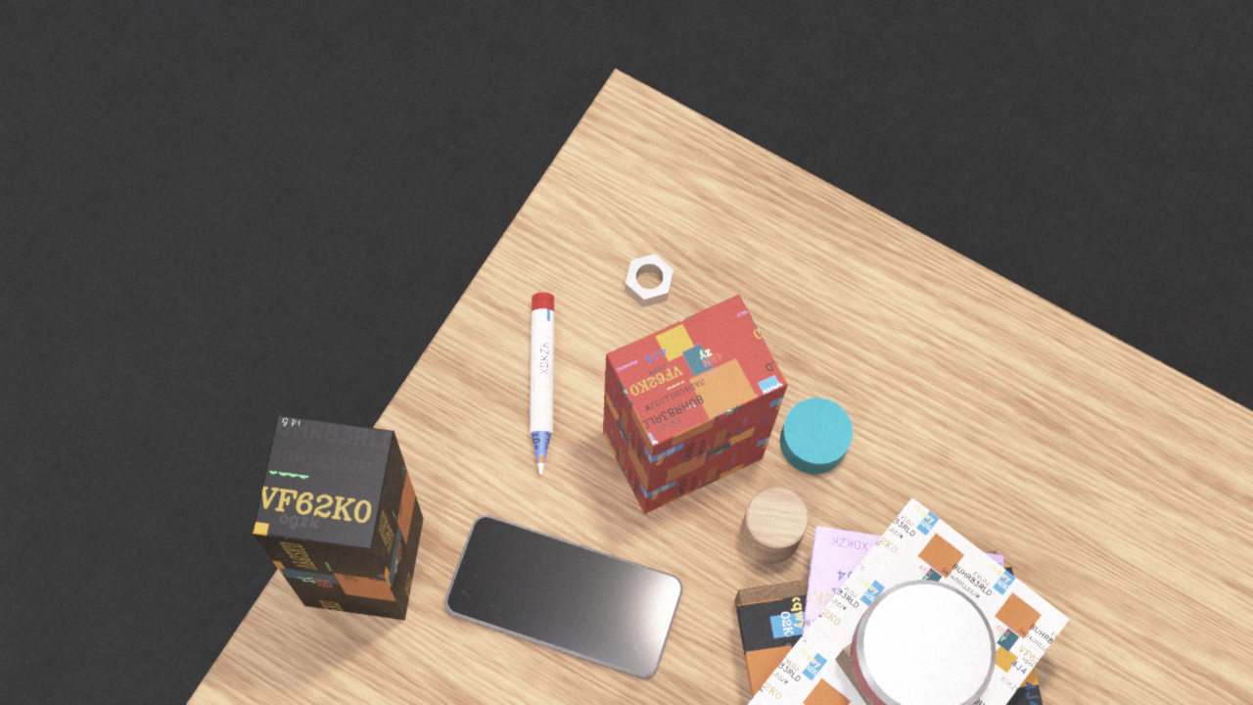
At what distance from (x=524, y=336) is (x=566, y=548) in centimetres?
16.5

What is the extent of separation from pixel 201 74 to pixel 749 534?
1.290 m

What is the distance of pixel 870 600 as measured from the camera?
1159 millimetres

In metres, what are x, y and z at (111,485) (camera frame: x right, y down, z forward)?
(-0.598, 0.154, 2.058)

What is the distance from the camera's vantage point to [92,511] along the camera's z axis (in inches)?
80.57

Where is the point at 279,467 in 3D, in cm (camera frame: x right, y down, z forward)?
(-20.5, 6.8, 104.8)

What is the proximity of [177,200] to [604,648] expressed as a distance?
1168 millimetres

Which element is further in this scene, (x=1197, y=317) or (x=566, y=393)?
(x=1197, y=317)

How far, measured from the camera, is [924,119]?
2243 millimetres

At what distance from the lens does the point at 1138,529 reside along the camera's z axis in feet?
4.154

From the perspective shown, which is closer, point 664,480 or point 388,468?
point 388,468

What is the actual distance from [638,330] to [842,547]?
0.230m

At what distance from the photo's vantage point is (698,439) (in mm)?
1138

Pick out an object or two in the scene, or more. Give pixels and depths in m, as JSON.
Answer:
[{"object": "can", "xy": [923, 646], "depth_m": 1.075}, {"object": "box", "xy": [691, 402], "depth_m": 1.112}]

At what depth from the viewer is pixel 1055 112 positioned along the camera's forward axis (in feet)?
7.387

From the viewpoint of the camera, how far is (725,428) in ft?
3.759

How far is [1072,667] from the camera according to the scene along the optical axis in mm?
1231
